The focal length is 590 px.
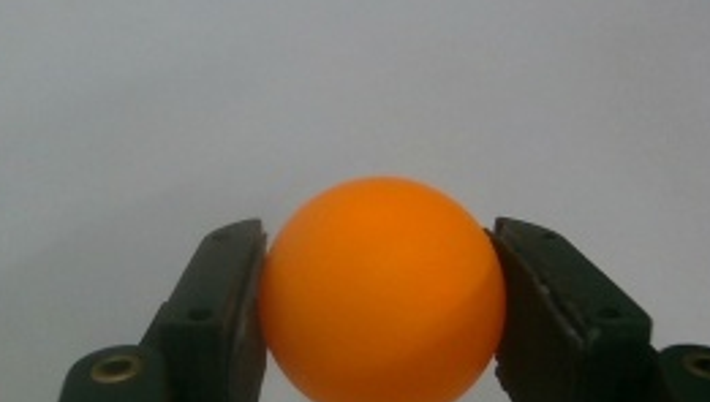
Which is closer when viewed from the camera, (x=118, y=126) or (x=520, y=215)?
(x=118, y=126)

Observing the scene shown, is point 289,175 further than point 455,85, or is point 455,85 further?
point 455,85

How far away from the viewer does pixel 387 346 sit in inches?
2.79

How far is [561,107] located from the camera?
11.70 inches

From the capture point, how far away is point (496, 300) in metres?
0.079

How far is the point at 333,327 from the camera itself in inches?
2.81

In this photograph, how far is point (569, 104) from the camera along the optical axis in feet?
0.985

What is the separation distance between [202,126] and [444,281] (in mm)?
172

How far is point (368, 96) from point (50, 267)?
147mm

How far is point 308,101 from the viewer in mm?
249

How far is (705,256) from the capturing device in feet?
0.873

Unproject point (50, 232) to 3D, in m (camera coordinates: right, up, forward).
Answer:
(-0.098, -0.010, 0.183)

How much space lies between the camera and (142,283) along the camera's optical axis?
0.600 feet

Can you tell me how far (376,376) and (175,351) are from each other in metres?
0.025

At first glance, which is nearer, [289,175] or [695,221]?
[289,175]

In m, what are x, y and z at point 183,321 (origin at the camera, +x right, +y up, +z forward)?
(-0.020, -0.014, 0.069)

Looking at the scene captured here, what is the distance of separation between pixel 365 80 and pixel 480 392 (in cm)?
14.2

